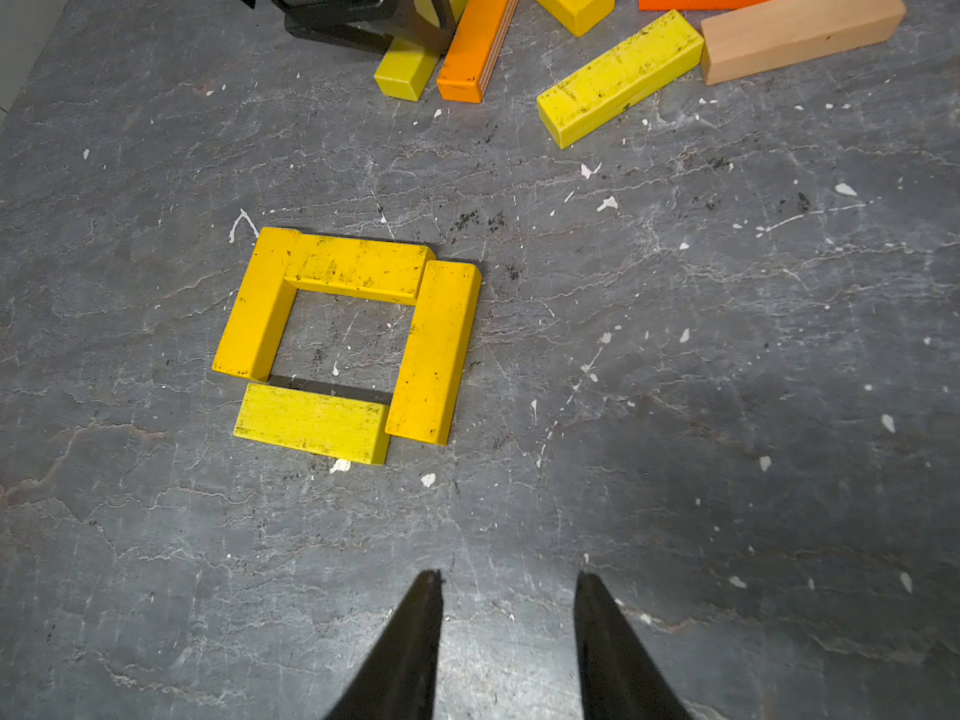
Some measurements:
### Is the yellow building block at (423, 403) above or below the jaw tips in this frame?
above

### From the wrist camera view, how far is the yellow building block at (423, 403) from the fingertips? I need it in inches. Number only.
4.7

